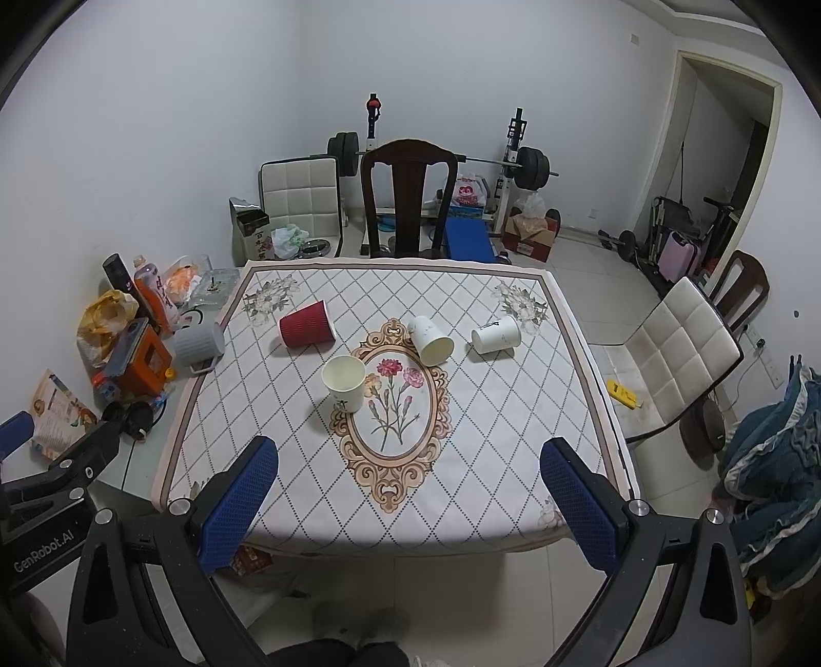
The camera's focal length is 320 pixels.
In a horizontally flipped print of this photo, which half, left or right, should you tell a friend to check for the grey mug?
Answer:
right
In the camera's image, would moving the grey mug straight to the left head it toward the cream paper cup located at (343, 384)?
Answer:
no
